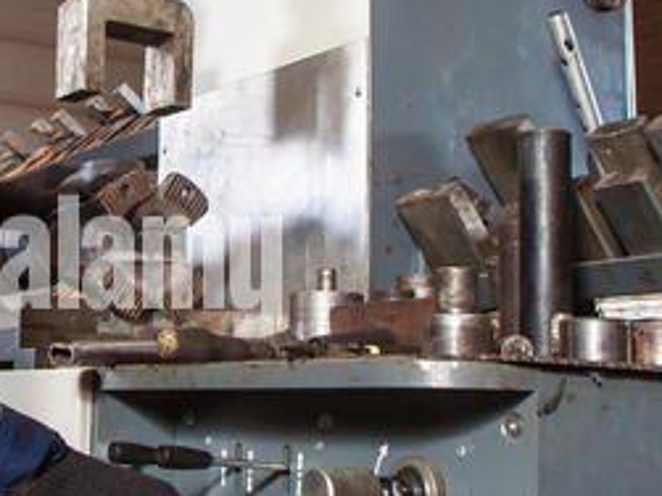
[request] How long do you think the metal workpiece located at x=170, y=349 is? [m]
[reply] 0.22
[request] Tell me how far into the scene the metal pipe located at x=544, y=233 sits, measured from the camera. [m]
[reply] 1.54
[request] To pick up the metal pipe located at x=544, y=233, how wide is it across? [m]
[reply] 0.04
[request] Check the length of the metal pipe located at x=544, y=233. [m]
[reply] 0.18
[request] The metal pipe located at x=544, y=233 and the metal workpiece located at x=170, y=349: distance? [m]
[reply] 0.34
